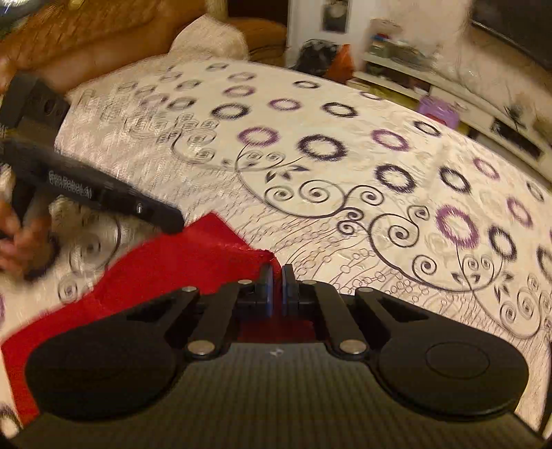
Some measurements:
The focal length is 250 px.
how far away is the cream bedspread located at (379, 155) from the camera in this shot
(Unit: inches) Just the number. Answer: 13.3
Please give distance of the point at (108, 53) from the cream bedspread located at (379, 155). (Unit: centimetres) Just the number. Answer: 158.4
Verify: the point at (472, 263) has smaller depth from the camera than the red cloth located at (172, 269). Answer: Nope.
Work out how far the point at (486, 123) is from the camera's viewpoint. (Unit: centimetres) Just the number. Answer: 115.4
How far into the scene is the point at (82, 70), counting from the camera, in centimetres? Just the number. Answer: 96.4
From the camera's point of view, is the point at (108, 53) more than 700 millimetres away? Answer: Yep.
